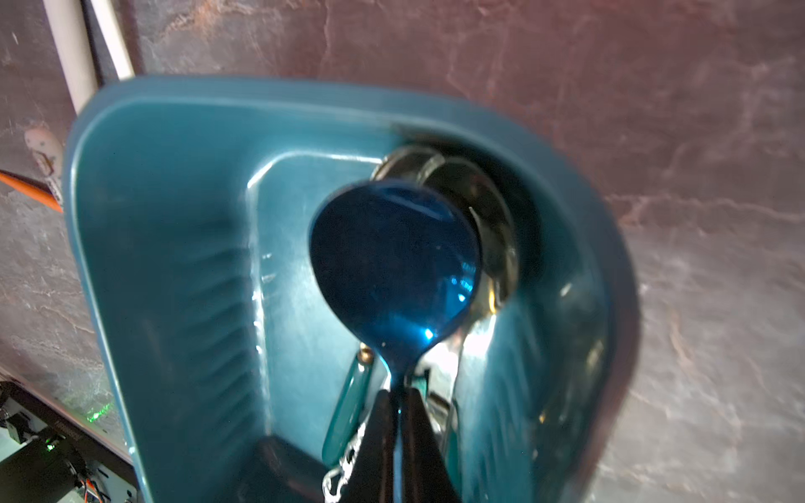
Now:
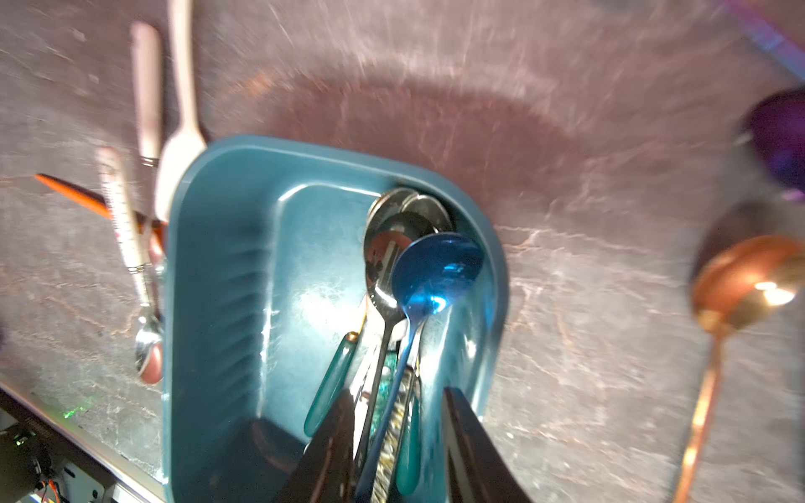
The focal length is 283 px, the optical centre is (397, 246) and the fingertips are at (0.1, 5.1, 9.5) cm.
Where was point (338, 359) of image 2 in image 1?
[351, 380]
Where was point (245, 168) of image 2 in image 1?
[163, 139]
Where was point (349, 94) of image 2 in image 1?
[333, 6]
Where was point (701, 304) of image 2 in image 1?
out of view
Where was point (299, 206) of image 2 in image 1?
[277, 187]
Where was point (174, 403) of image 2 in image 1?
[143, 457]
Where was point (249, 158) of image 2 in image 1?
[155, 120]
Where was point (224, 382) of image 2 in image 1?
[218, 410]
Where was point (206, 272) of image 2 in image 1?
[161, 290]
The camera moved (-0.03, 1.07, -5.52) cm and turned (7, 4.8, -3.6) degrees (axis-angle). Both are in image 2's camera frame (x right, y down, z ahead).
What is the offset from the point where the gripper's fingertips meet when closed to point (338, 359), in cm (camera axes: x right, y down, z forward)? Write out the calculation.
Match in image 1: (351, 380)
Lens distortion: small
With the camera's turn undone = (351, 380) rotated by (-7, -4.8, 3.6) degrees = (312, 424)
Parallax in y = 424 - 359 = 65 px
Pixels from centre = 424 - 246 = 178 px
Depth = (focal length × move down - pixels from centre × move ahead) / parallax = (283 × 1.07 - 178 × (-5.52)) / 65 = (302.81 - (-982.56)) / 65 = 1285.37 / 65 = 19.8 cm
Right of the camera ≈ -4.1 cm
Down from the camera ≈ 7.4 cm
Offset = (right, down, depth) - fingertips = (-4.1, 7.4, 19.8) - (0.1, 5.1, 9.5) = (-4.2, 2.3, 10.3) cm
Between the fingers? no
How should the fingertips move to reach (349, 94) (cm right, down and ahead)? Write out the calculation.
Match in image 1: (333, 6)
Lens distortion: small
With the camera's turn undone = (333, 6) rotated by (-7, -4.8, 3.6) degrees = (328, 52)
Parallax in y = 52 - 94 = -42 px
Pixels from centre = 52 - 246 = -194 px
Depth = (focal length × move down - pixels from centre × move ahead) / parallax = (283 × 1.07 - (-194) × (-5.52)) / (-42) = (302.81 - 1070.88) / (-42) = -768.07 / (-42) = 18.3 cm
Right of the camera ≈ -3.1 cm
Down from the camera ≈ -9.2 cm
Offset = (right, down, depth) - fingertips = (-3.1, -9.2, 18.3) - (0.1, 5.1, 9.5) = (-3.2, -14.3, 8.8) cm
Between the fingers? no
